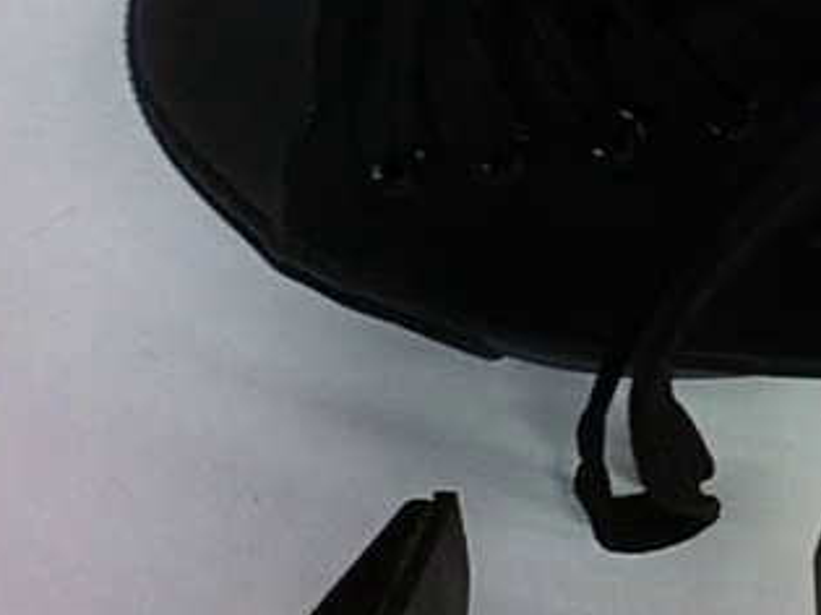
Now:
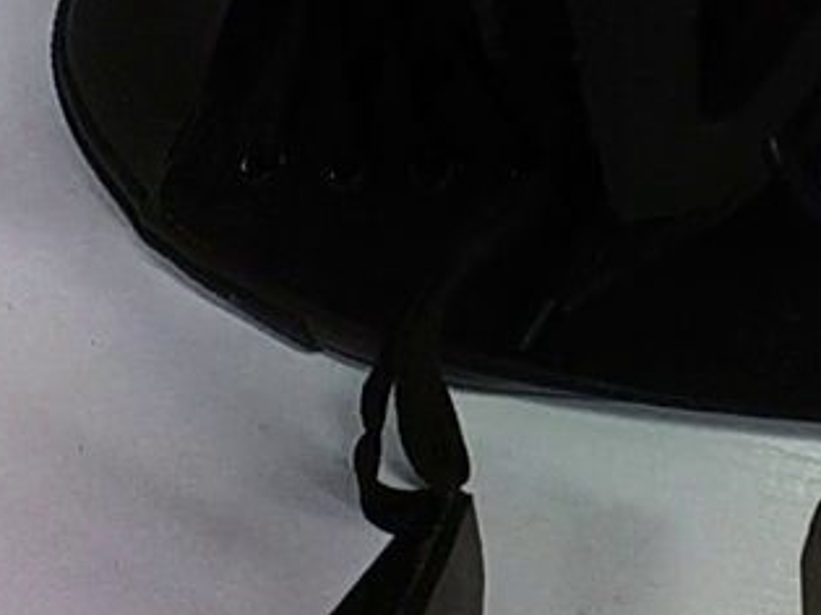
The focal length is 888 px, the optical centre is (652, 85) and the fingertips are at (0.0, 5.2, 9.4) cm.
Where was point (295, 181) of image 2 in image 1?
[442, 181]
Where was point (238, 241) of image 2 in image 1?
[387, 263]
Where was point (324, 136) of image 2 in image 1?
[469, 123]
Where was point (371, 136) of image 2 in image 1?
[527, 112]
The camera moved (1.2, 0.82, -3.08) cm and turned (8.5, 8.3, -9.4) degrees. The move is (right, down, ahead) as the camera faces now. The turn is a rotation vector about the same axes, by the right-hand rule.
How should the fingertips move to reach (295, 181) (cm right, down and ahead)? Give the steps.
Match in image 1: (442, 181)
Lens distortion: noticeable, but triangulation still works here
With the camera's turn undone = (442, 181) rotated by (-8.5, -8.3, 9.4) degrees = (268, 275)
Parallax in y = 275 − 181 = 94 px
Pixels from centre = 275 − 85 = 190 px
Depth = (focal length × move down − pixels from centre × move ahead) ÷ parallax = (888 × 0.82 − 190 × (-3.08)) ÷ 94 = (728.16 − (-585.2)) ÷ 94 = 1313.36 ÷ 94 = 14.0 cm
Right of the camera ≈ -5.9 cm
Down from the camera ≈ 1.6 cm
From the fingertips = (right, down, depth) − fingertips = (-5.9, 1.6, 14.0) − (0.0, 5.2, 9.4) = (-5.9, -3.6, 4.6) cm
Between the fingers? no
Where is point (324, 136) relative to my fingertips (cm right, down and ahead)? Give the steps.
Match in image 1: (469, 123)
Lens distortion: small
With the camera's turn undone = (469, 123) rotated by (-8.5, -8.3, 9.4) degrees = (311, 217)
Parallax in y = 217 − 136 = 81 px
Pixels from centre = 217 − 85 = 132 px
Depth = (focal length × move down − pixels from centre × move ahead) ÷ parallax = (888 × 0.82 − 132 × (-3.08)) ÷ 81 = (728.16 − (-406.56)) ÷ 81 = 1134.72 ÷ 81 = 14.0 cm
Right of the camera ≈ -5.5 cm
Down from the camera ≈ 0.9 cm
From the fingertips = (right, down, depth) − fingertips = (-5.5, 0.9, 14.0) − (0.0, 5.2, 9.4) = (-5.5, -4.3, 4.6) cm
Between the fingers? no
